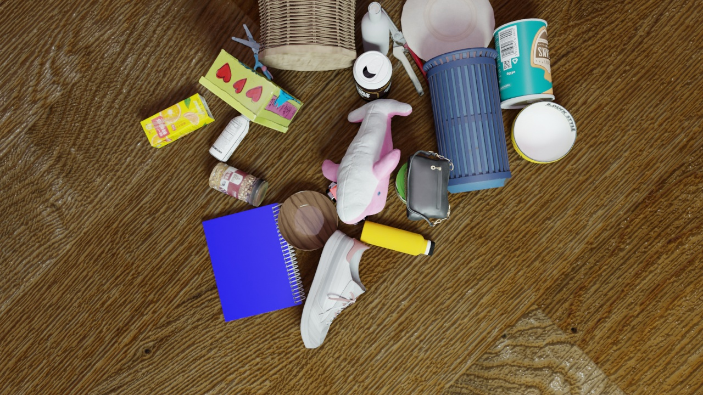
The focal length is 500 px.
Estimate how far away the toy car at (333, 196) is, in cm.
100.4
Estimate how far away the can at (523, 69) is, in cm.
96.6
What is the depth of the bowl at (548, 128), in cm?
97.5
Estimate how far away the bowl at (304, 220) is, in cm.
101.1
